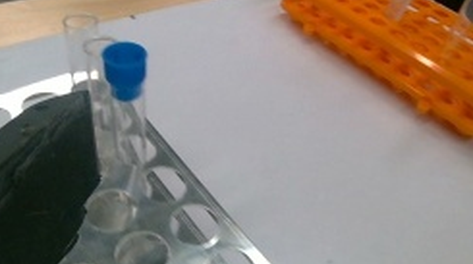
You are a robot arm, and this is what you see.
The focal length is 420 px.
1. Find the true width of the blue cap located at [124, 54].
~1.5cm
